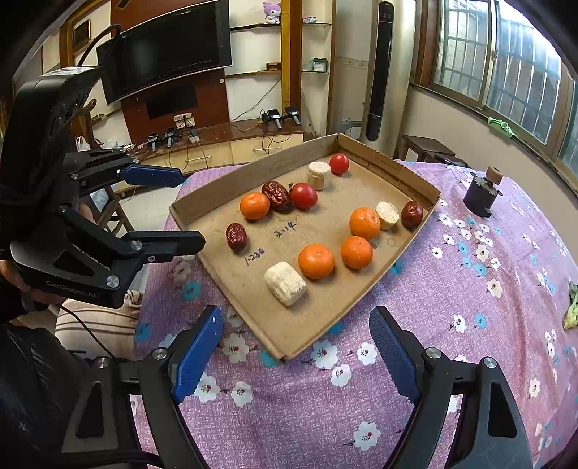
<question>What's the depth to pixel (199, 367) in meters?</question>
<answer>0.078 m</answer>
<question>please estimate depth for pixel (331, 105)
Answer in meters.</question>
<answer>1.696 m</answer>
<question>How far is pixel (331, 105) located from pixel (123, 160) in meters?</question>
<answer>2.035 m</answer>
<question>Which sits further from the lens, pixel (123, 160) or pixel (134, 137)?</question>
<answer>Pixel (134, 137)</answer>
<question>Which sits further from the lens, pixel (273, 171) or pixel (261, 202)?</question>
<answer>Pixel (273, 171)</answer>
<question>Estimate how far pixel (134, 137) lies from pixel (412, 187) in the physical scene. Answer in meters.</question>
<answer>2.440 m</answer>
